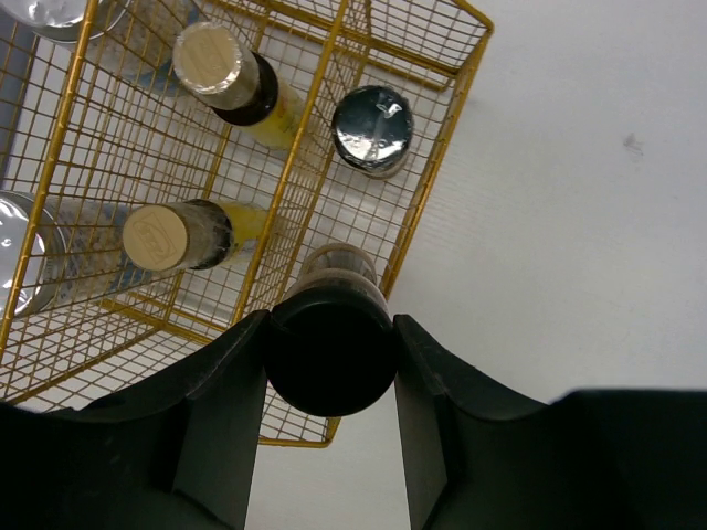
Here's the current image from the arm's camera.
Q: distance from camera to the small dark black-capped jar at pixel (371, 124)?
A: 210 mm.
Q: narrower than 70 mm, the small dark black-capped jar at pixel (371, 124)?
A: Yes.
